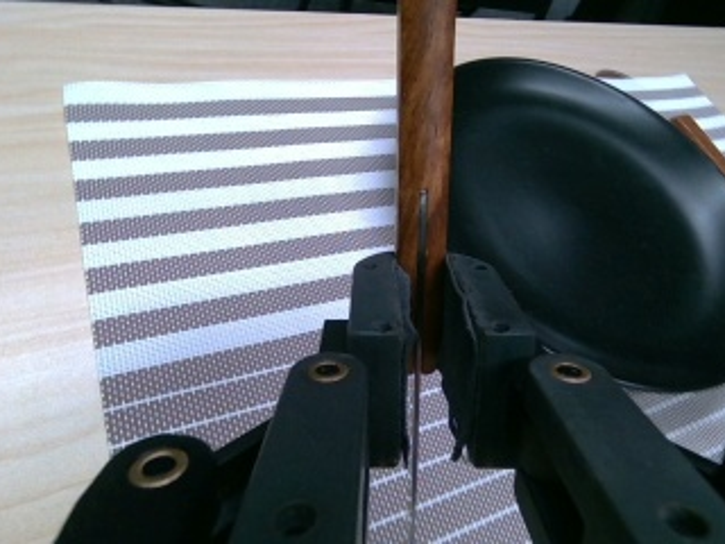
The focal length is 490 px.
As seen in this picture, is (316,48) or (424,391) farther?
(316,48)

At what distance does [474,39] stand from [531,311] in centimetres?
22.7

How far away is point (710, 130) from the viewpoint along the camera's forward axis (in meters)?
0.36

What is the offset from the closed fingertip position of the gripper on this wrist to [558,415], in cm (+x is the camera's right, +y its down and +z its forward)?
(1.1, 1.2, -5.0)

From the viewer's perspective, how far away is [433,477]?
7.18 inches

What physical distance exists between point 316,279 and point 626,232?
6.93 inches

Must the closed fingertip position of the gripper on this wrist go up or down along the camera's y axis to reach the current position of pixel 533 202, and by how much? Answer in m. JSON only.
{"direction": "up", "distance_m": 0.044}

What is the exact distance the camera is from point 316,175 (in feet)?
0.80

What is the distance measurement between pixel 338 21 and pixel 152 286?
0.725ft

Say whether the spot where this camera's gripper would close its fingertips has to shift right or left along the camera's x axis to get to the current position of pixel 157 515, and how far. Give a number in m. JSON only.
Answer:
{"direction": "left", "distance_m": 0.036}

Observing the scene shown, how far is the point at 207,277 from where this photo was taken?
0.20 m

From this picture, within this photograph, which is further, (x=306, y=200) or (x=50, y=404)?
(x=306, y=200)

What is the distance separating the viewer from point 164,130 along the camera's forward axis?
0.776 ft

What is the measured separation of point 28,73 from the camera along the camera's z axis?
0.23m

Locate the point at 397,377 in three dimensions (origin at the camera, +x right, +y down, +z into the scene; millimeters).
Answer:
(6, 17, 79)

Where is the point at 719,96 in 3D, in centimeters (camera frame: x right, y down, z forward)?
(29.8, -14.7, 39.6)

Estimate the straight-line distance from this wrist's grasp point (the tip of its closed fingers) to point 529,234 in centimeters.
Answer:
15.6

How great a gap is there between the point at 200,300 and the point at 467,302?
138mm

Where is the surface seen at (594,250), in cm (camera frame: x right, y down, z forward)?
(12.3, -1.1, 25.4)

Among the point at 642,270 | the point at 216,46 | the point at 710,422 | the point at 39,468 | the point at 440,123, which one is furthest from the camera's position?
the point at 216,46

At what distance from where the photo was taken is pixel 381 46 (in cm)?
31.7

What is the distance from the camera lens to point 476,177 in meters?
0.26

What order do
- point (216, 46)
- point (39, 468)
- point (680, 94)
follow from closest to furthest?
point (39, 468), point (216, 46), point (680, 94)

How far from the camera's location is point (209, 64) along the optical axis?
26.8 cm

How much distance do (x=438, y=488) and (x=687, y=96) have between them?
378mm

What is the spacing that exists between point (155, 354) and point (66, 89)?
0.472ft

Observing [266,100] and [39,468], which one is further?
[266,100]
